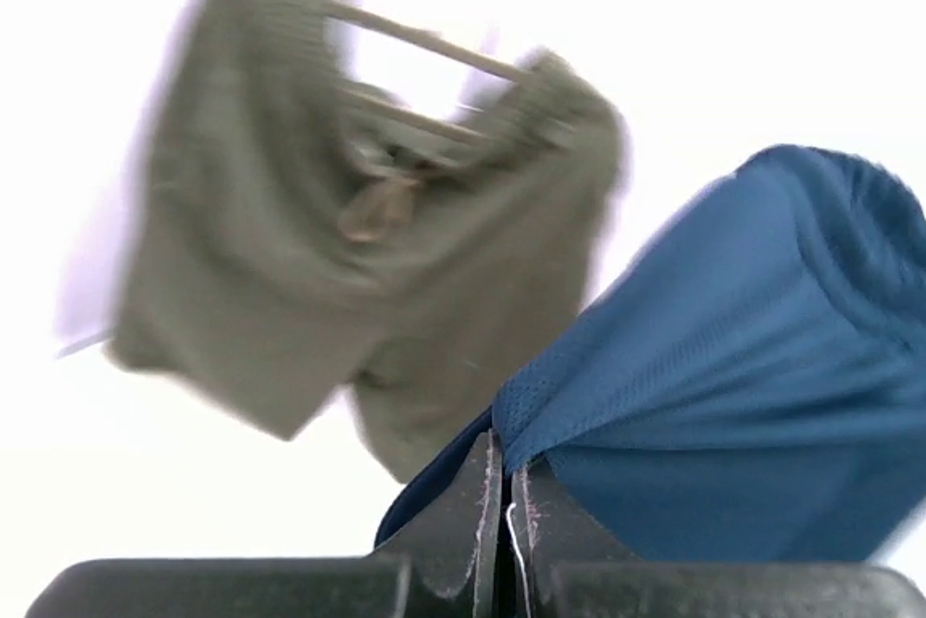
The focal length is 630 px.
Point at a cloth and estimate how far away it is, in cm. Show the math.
Position in the image: (328, 246)
Edges: (148, 162), (580, 299)
Apparent size = sqrt((580 - 148)^2 + (299 - 162)^2) = 453 px
Actual size ≈ 39.1 cm
Depth = focal length * actual size / apparent size = 630 * 39.1 / 453 = 54.4 cm
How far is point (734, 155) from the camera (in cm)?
72.6
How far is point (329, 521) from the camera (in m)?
0.606
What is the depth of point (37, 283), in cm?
59.8
